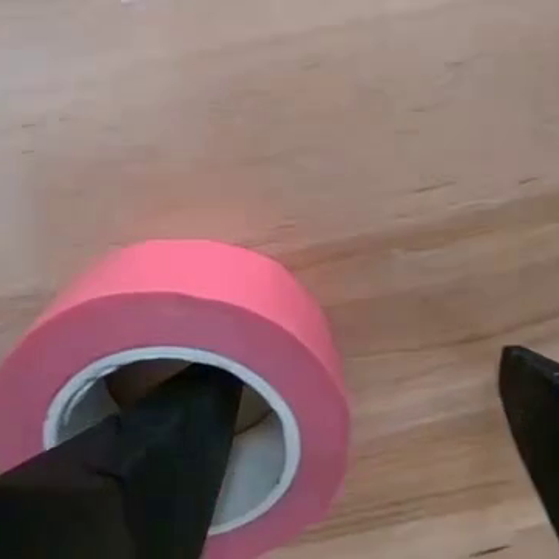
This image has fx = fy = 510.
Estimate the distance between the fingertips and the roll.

4.9 cm.

